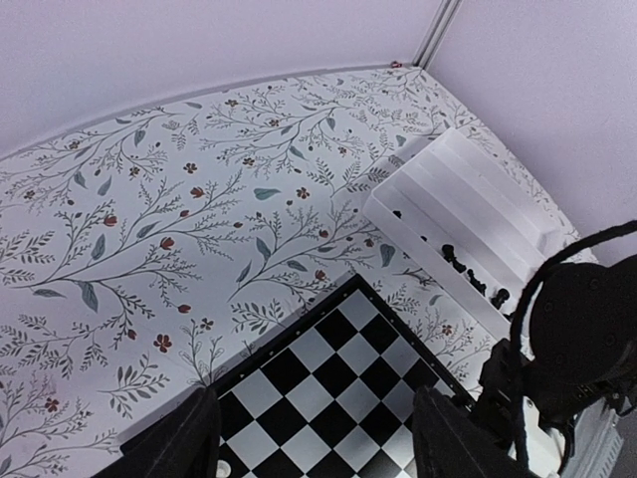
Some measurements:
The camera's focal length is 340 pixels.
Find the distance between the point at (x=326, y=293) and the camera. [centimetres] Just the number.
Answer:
35
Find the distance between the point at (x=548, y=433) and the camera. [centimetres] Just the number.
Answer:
17
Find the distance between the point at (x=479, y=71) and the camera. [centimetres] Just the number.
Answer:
66
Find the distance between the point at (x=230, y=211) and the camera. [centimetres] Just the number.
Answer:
37
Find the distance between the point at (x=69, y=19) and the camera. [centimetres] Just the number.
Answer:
27
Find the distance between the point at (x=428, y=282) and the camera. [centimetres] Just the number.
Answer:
39
